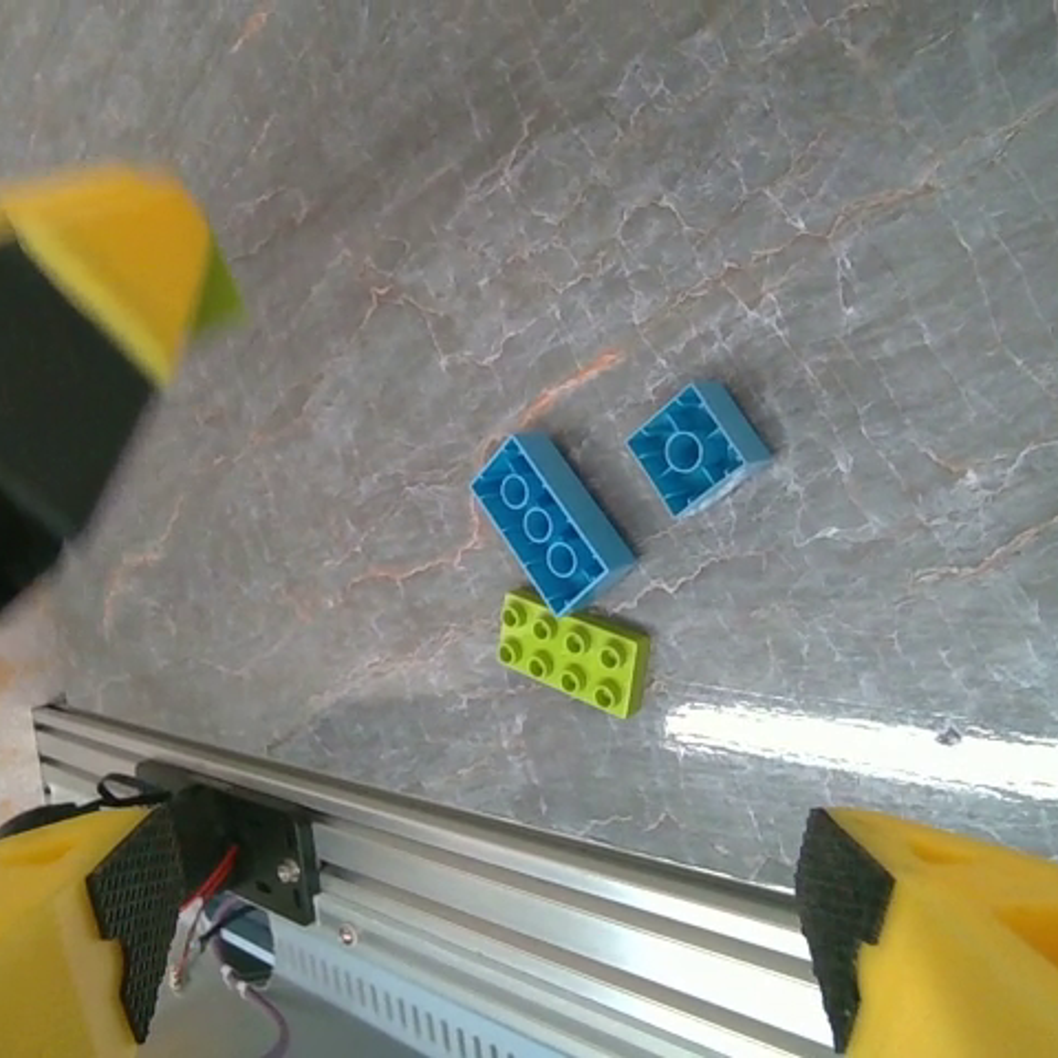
What's the distance to the small lime brick at pixel column 571, row 657 from the camera position, in cm?

33.4 cm

What's the distance to the square blue brick at pixel column 697, row 446 from the camera position, in cm?

28.1 cm

What's the distance to the long blue brick at pixel column 552, row 523 from the camera position, in cm?

31.6 cm

What's the distance to the grey table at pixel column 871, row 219 from the camera position, in cm?

24.9 cm

width of the square blue brick at pixel column 697, row 446, in cm?

3.7 cm

